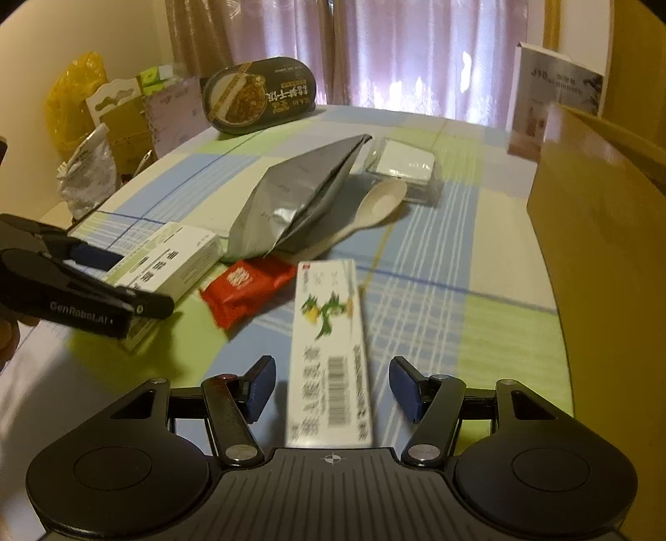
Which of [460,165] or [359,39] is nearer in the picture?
[460,165]

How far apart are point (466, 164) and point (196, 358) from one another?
1.280 feet

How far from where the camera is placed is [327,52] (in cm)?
110.3

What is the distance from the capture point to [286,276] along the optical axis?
221 millimetres

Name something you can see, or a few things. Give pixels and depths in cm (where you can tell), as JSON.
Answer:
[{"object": "cardboard carton", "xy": [600, 225]}, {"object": "clear lidded case", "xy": [406, 169]}, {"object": "pale spoon", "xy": [375, 208], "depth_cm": 28.3}]

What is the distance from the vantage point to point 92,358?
7.47 inches

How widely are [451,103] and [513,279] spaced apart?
50.39 inches

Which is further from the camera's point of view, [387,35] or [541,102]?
[387,35]

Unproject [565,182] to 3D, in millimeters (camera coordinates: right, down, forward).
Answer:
(190, -86, 188)

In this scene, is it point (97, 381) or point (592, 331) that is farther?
point (97, 381)

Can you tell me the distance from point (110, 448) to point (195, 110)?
1430 millimetres

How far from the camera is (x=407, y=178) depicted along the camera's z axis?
28.7 centimetres

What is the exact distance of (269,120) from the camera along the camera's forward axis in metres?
0.49

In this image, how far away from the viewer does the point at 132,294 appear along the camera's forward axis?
0.17 metres

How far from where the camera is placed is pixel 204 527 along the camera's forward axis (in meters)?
0.04

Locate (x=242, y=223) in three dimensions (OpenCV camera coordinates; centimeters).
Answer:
(-7.4, -5.5, 24.8)

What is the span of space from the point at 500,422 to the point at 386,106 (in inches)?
59.49

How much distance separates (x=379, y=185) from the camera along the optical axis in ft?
0.95
